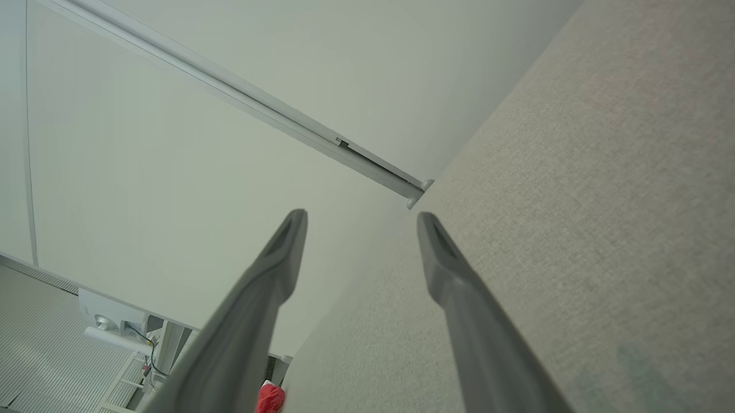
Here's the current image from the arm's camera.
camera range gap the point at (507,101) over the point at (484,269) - 4 inches.
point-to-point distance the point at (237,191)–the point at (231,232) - 6 inches.
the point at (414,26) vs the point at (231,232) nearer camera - The point at (414,26).
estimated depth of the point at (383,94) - 25 inches.
